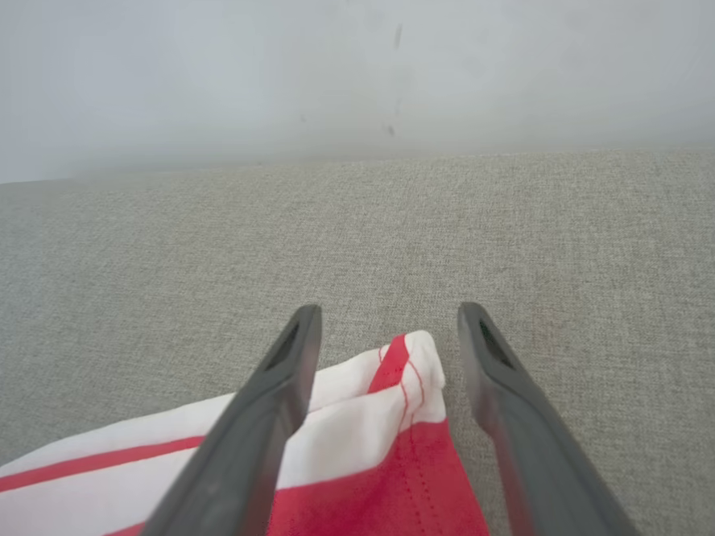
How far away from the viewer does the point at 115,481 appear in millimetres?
140

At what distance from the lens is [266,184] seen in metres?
0.265

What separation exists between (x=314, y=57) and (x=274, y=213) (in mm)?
195

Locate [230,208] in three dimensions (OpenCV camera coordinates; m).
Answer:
(-0.078, -0.036, 0.259)

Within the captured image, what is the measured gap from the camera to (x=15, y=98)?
1.657 feet

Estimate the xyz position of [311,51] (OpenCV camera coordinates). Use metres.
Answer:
(-0.039, -0.187, 0.362)

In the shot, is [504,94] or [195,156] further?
[195,156]

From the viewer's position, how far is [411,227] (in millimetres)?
198

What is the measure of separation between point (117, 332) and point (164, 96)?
0.324 meters

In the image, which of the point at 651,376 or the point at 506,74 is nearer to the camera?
the point at 651,376

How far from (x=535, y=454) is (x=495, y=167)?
0.176m

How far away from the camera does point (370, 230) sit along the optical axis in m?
0.206

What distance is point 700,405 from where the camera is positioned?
0.354 ft

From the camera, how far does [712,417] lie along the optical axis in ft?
0.344

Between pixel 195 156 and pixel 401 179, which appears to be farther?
pixel 195 156

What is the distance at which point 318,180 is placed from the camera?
25.0 cm
